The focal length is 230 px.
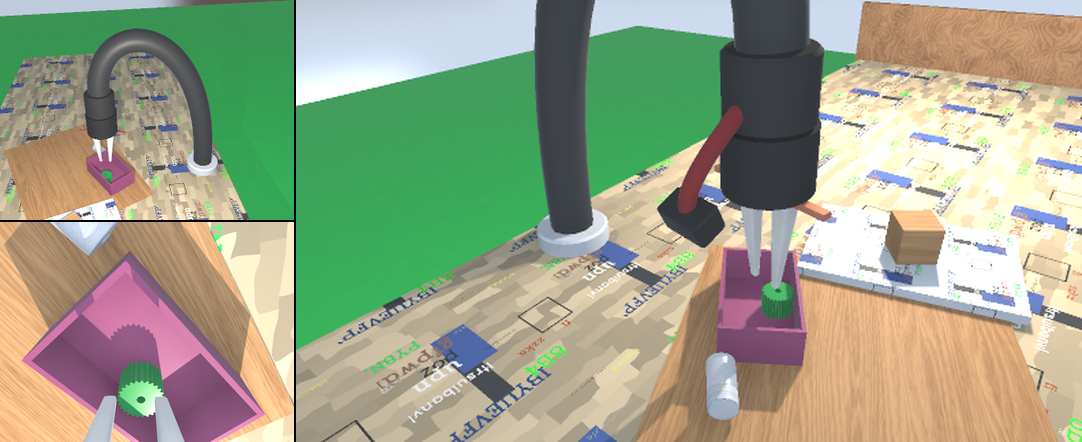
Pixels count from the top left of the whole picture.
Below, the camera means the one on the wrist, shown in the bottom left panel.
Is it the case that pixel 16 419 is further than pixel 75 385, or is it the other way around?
pixel 16 419

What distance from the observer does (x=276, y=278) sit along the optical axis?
15.1cm

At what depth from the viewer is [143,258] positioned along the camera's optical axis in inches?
5.56

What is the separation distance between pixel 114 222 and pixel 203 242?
5.6 cm

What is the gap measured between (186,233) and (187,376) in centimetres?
10.2

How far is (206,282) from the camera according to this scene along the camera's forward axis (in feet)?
0.49

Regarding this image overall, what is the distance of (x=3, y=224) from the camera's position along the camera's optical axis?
132mm

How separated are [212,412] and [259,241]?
12.1cm

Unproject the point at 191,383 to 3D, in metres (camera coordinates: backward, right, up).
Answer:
(-0.180, 0.035, -0.040)

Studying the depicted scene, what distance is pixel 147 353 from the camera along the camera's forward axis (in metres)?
0.17

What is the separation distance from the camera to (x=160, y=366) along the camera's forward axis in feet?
0.56

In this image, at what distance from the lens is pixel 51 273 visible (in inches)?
5.67

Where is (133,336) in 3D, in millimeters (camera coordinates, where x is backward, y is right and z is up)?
(-161, -10, -3)

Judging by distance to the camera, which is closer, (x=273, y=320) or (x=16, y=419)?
(x=273, y=320)

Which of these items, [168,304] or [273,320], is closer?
[168,304]

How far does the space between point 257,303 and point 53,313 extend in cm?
14.1

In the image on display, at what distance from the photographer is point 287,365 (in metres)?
0.18
